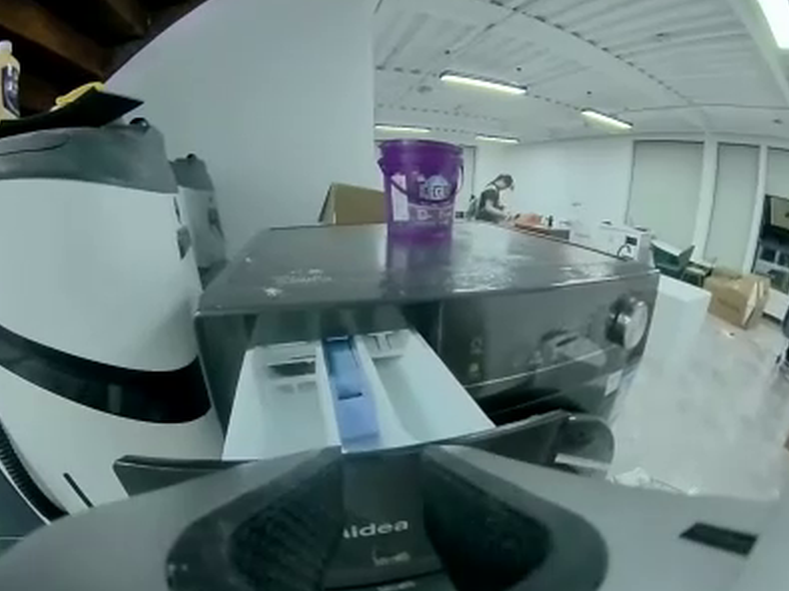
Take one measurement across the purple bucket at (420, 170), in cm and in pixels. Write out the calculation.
Real size ≈ 13.6 cm
Edges: (386, 189), (456, 189)
Size in pixels = 456 - 386 = 70 px
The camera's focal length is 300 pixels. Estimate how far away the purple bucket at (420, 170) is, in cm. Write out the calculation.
Distance from the camera = focal length × real size / size in pixels = 300 × 13.6 / 70 = 58.3 cm
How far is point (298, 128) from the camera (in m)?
1.420
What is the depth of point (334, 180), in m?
1.582
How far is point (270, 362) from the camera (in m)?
0.245
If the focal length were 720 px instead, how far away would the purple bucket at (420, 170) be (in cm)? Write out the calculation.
Distance from the camera = focal length × real size / size in pixels = 720 × 13.6 / 70 = 139.9 cm
